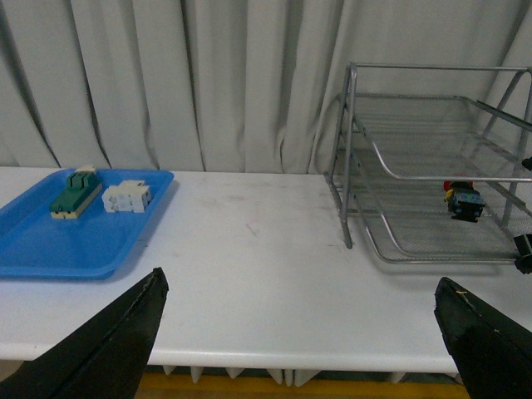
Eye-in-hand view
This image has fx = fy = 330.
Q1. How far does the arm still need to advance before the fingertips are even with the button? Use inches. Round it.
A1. around 12 inches

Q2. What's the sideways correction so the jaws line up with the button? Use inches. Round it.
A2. right 10 inches

